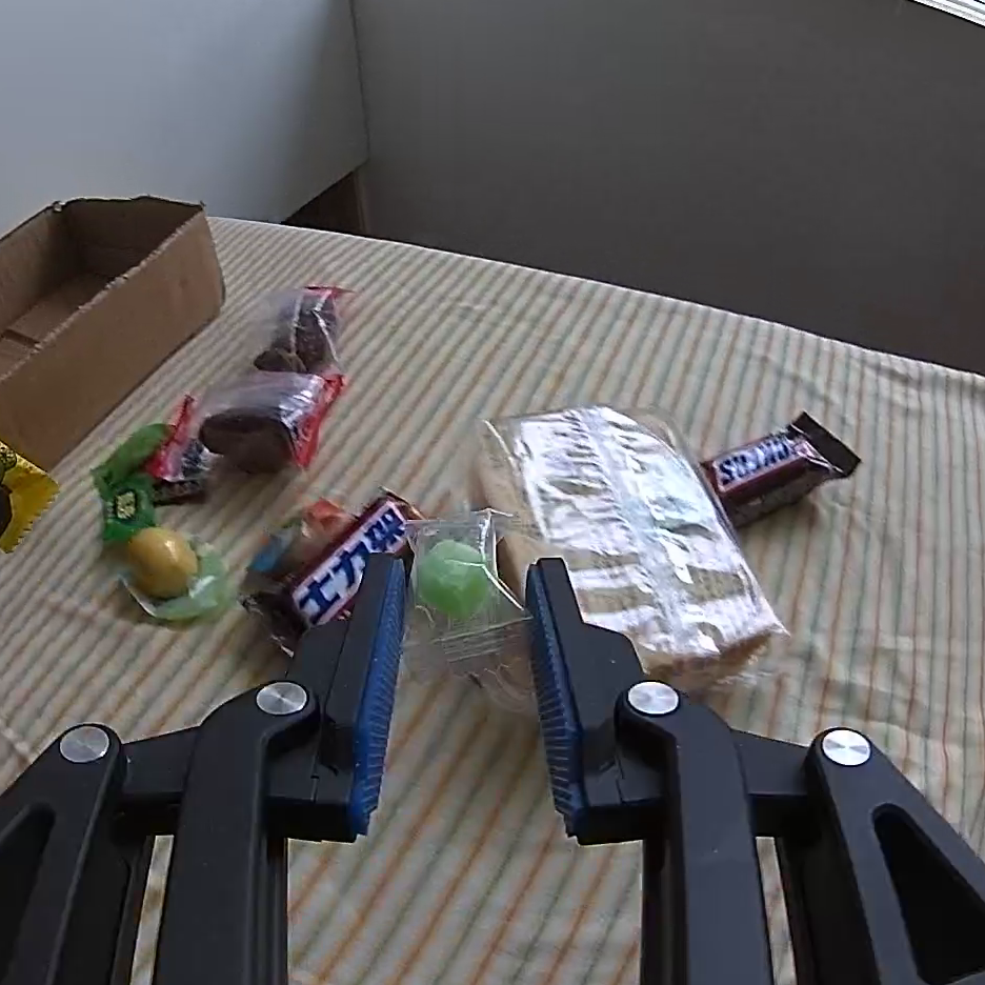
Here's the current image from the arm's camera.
1. Which side of the cardboard box at pixel (112, 260) is the green candy at pixel (450, 579) on in the image, left or right?
right
2. On the screen, which way vertically is the cardboard box at pixel (112, 260) from the green candy at pixel (450, 579)? Up or down?
up
3. Would the green candy at pixel (450, 579) be too wide to fit between fingers spread 3 cm apart? Write 1 for yes and 0 for no.
0
4. To get the cardboard box at pixel (112, 260) over to the green candy at pixel (450, 579), would it have to move closer to the camera or farther from the camera?
closer
